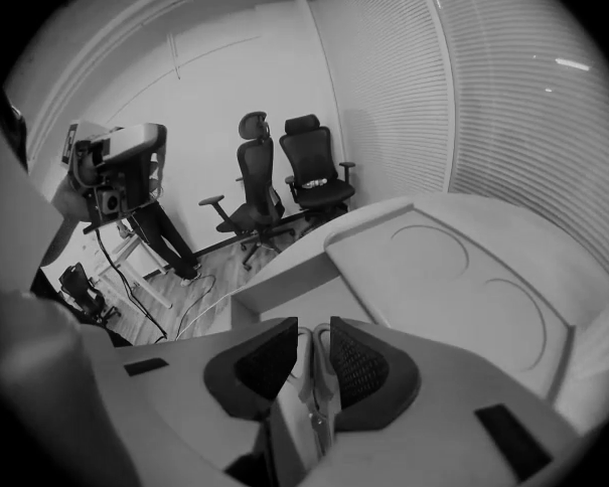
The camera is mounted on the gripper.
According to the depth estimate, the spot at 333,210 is 1.67 m from the camera.
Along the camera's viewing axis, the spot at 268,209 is 1.21 m out.
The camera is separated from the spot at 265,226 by 1.27 m.
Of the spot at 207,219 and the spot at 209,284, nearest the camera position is the spot at 209,284.
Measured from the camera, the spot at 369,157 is 1.03 m away.
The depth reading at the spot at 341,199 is 1.24 m.
